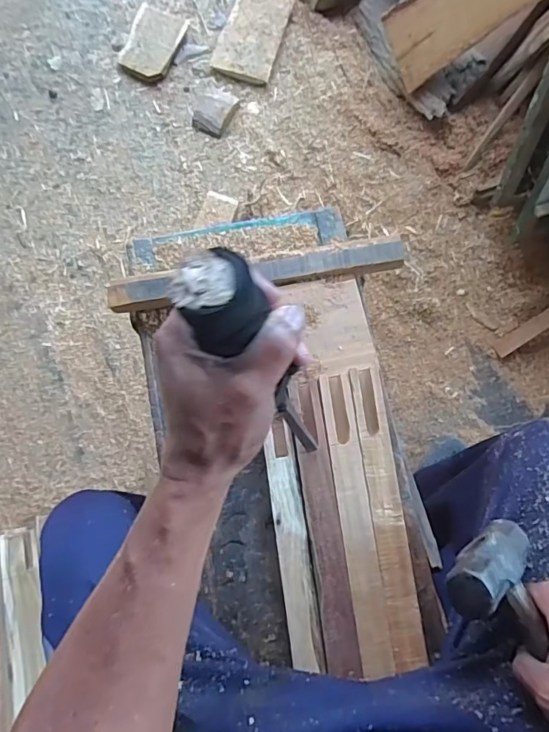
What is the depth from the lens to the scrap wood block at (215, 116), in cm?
110.9
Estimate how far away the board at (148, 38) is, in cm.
111.9
